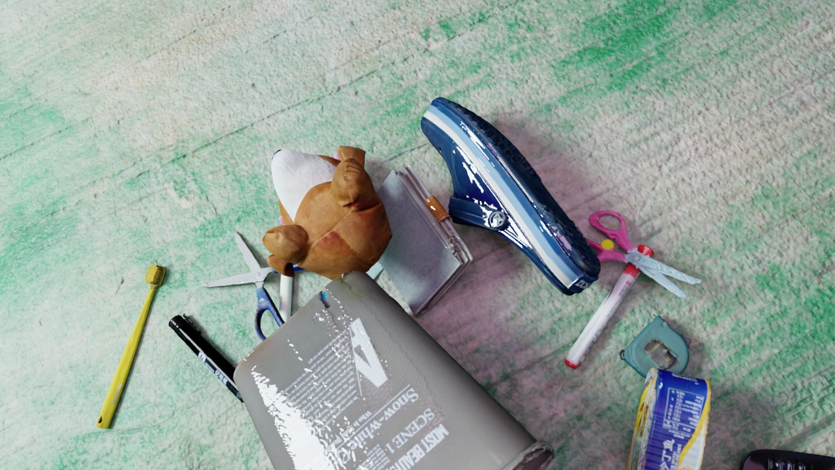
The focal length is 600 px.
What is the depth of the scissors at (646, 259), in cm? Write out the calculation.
Opposite edges: (588, 218), (686, 297)
Actual span parallel to the image plane ~ 12.6 cm
Apparent span = sqrt((686 - 588)**2 + (297 - 218)**2) = 126 px
Distance from the camera = focal length * actual span / apparent span = 600 * 12.6 / 126 = 60.0 cm
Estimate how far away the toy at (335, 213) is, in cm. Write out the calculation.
Opposite edges: (338, 147), (338, 278)
Actual span parallel to the image plane ~ 13.2 cm
Apparent span = 278 - 147 = 131 px
Distance from the camera = focal length * actual span / apparent span = 600 * 13.2 / 131 = 60.5 cm
